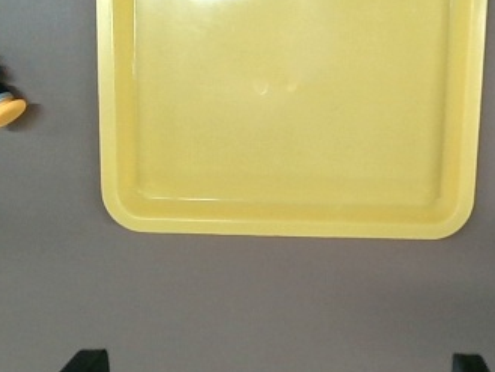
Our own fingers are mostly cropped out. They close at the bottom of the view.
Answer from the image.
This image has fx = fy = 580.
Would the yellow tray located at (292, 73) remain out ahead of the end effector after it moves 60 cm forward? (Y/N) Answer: N
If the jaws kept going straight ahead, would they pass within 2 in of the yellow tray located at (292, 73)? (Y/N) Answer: N
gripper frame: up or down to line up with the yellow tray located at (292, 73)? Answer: up
